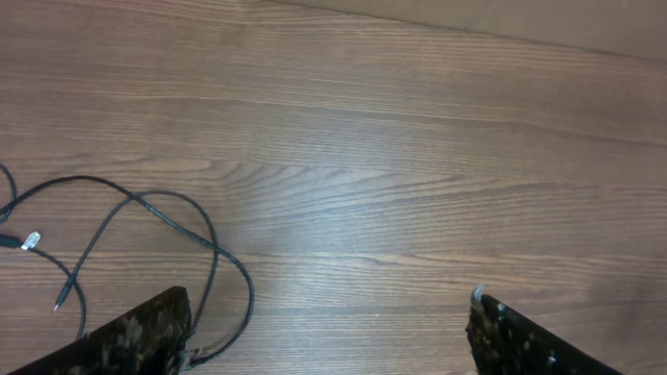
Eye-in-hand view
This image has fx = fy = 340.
Pixel (202, 216) closer than 68 centimetres to the lens?

yes

How much deeper does pixel (525, 197) sit in the image than pixel (331, 306) in cm? Round it.

Close to 9 centimetres.

Given pixel (513, 71) and pixel (66, 241), return the one closer to the camera.

I'd say pixel (66, 241).

how far pixel (321, 57) from pixel (202, 216)
Answer in cm. Round it.

29 centimetres

Tell me how far into the scene pixel (321, 57) sits, measured from the camera. Answer in cm. Round it.

Its depth is about 52 centimetres.

How far away does pixel (83, 54) sit from the point where this was shot in cm? Round it.

The depth is 45 centimetres.

